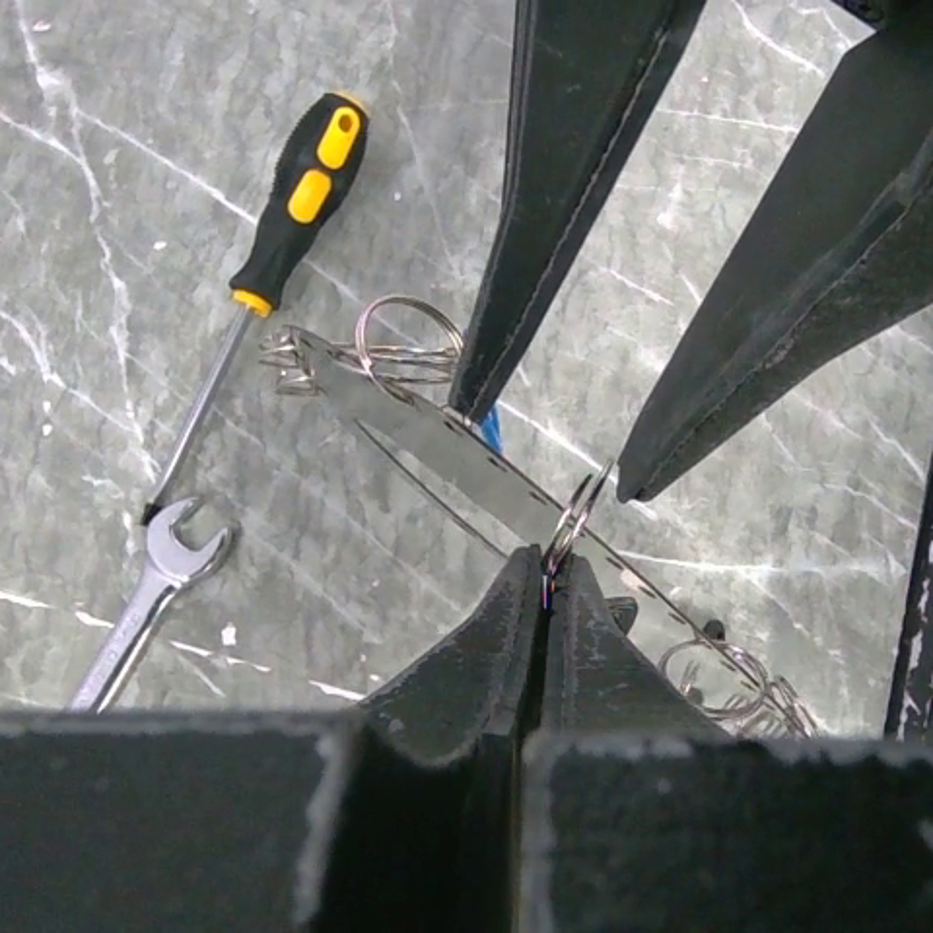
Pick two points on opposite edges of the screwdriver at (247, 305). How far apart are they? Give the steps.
Real size ~ 19.8 cm
Edges: (140, 520), (351, 97)
Apparent size = sqrt((351 - 140)**2 + (520 - 97)**2) = 473 px
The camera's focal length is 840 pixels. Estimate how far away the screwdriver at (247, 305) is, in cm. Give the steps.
Depth = focal length * real size / apparent size = 840 * 19.8 / 473 = 35.2 cm
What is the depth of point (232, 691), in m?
0.324
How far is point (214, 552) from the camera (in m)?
0.333
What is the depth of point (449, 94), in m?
0.391
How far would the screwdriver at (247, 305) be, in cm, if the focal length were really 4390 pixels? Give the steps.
Depth = focal length * real size / apparent size = 4390 * 19.8 / 473 = 183.8 cm
